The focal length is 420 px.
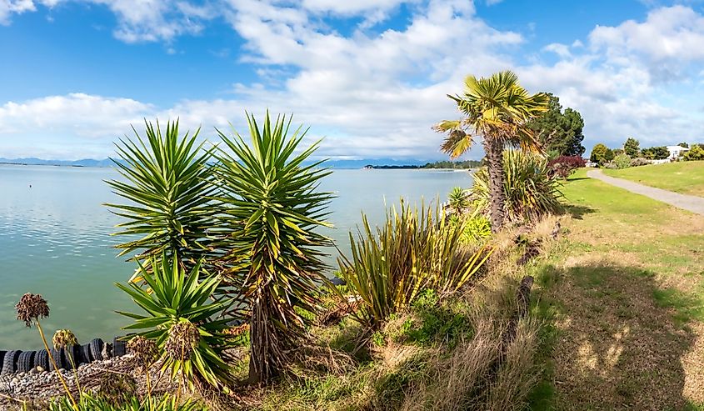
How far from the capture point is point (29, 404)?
4.80 meters

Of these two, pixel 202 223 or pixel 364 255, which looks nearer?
pixel 202 223

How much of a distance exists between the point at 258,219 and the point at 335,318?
3.28 meters

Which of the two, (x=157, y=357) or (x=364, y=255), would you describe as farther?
(x=364, y=255)

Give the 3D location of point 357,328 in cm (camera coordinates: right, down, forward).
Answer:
(9, 192, 659)

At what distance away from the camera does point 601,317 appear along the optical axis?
594 cm

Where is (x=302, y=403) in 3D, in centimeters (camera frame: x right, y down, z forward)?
(-52, 211, 452)

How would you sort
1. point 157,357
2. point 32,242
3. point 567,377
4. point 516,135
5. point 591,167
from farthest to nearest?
point 591,167 → point 32,242 → point 516,135 → point 567,377 → point 157,357

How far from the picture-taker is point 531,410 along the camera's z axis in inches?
160

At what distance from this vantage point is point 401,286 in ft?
20.9

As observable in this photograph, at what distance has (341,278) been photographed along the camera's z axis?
28.8ft

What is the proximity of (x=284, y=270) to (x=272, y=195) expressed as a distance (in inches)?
33.9

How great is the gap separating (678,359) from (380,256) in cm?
376

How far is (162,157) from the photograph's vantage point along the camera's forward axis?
15.2ft

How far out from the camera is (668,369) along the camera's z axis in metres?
4.62

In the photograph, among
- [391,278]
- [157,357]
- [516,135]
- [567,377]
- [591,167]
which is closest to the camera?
[157,357]

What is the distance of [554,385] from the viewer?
444 centimetres

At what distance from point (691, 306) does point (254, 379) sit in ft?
20.5

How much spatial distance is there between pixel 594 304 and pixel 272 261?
194 inches

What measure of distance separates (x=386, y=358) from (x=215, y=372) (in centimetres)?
210

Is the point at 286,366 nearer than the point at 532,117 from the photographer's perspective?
Yes

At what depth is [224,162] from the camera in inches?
183

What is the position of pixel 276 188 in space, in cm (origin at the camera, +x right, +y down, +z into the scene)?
(-83, -18, 465)
